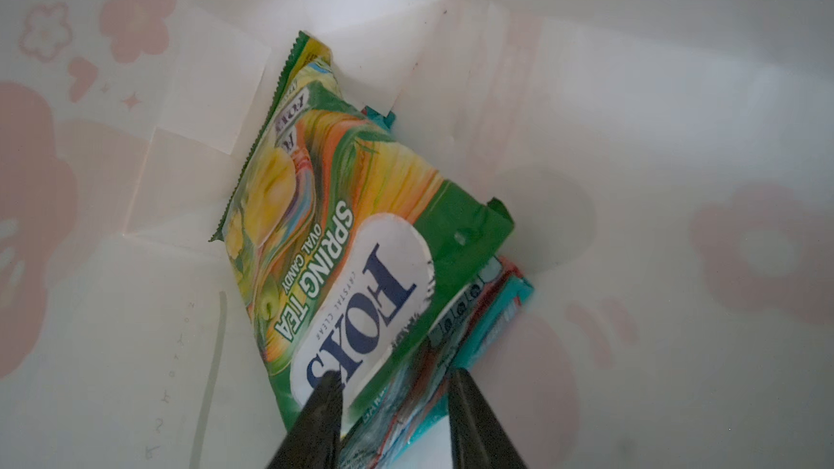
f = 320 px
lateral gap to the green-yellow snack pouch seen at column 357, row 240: 0.012 m to the left
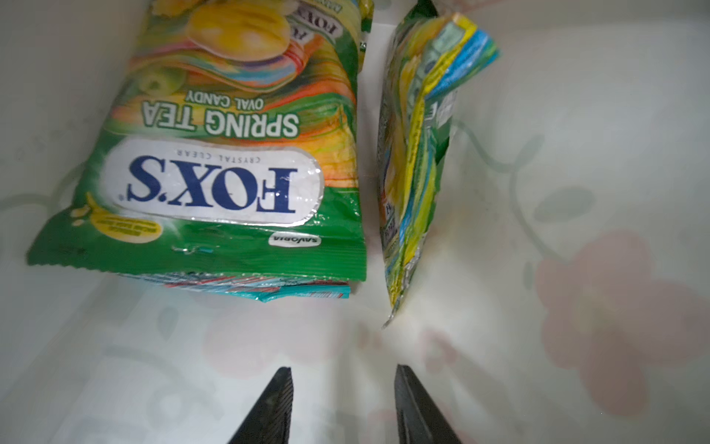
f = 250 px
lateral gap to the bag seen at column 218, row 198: 0.056 m to the left
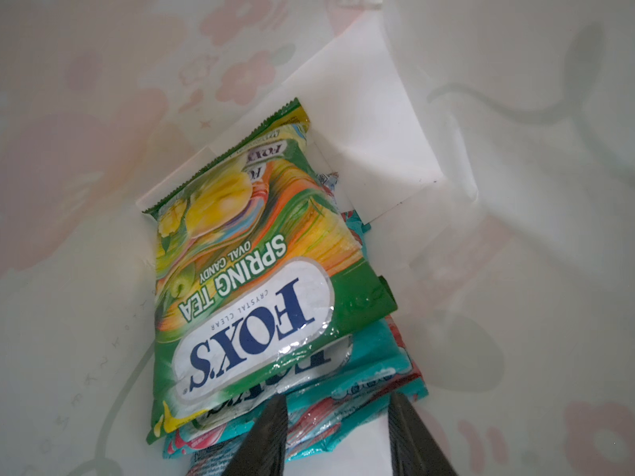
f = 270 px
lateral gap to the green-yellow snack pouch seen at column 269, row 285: 0.033 m to the left
